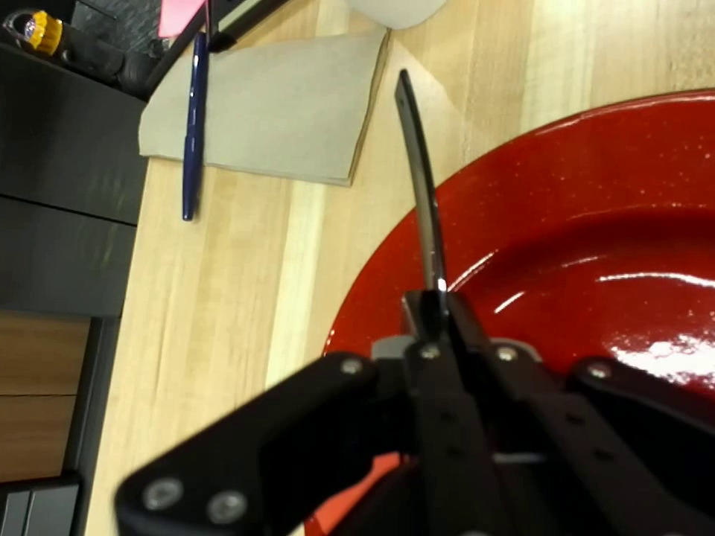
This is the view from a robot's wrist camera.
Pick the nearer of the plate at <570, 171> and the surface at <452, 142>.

The plate at <570, 171>

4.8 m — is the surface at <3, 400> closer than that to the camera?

Yes

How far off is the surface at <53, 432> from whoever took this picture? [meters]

2.2 m

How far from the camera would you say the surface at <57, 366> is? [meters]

2.2 m

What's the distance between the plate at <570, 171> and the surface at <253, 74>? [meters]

0.2 m

